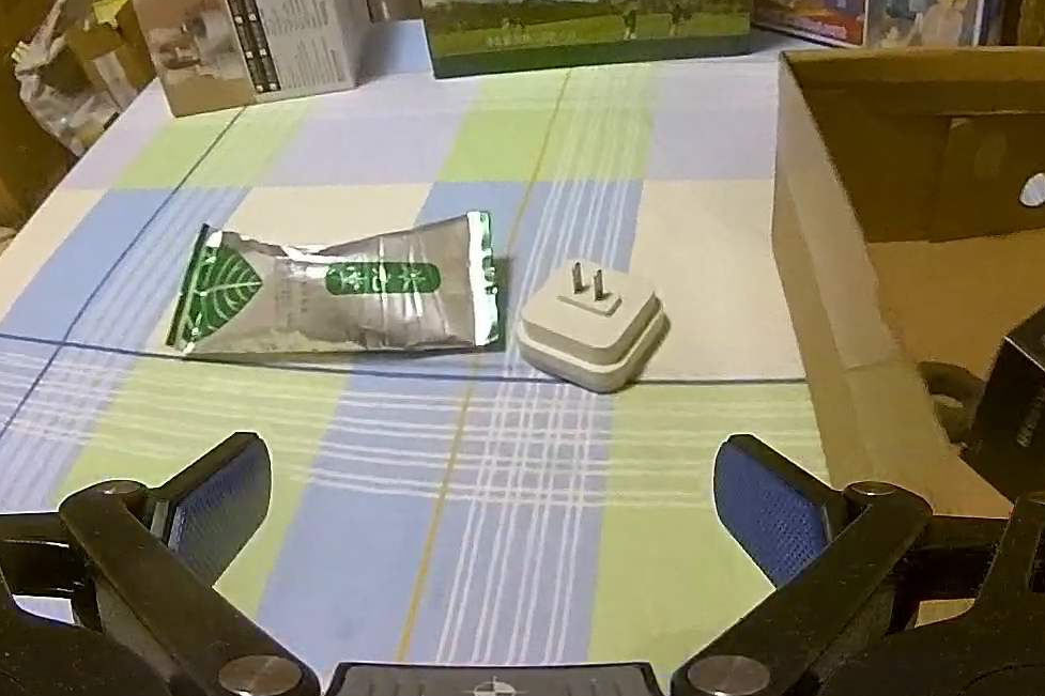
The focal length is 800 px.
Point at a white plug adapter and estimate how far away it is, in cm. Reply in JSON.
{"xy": [594, 330], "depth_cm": 39.4}
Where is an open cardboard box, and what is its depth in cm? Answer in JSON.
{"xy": [838, 200], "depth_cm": 28.6}
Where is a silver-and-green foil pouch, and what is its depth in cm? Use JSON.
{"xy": [340, 298], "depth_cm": 43.0}
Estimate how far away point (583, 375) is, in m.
0.396
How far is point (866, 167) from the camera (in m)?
0.408
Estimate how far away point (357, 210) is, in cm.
54.8
